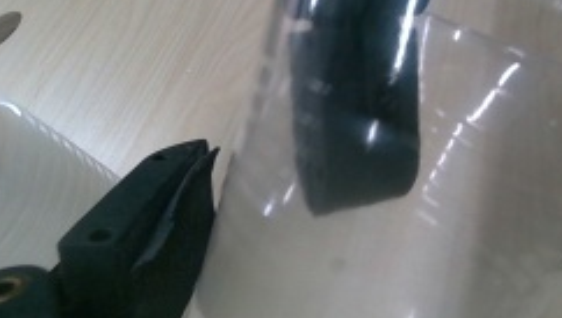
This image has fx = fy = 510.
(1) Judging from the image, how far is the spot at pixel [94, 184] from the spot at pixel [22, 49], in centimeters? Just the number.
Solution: 27.7
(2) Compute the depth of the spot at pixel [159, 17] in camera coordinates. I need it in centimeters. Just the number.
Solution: 35.6
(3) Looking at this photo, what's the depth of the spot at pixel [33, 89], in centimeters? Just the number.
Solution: 36.9
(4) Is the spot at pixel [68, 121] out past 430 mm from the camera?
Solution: No
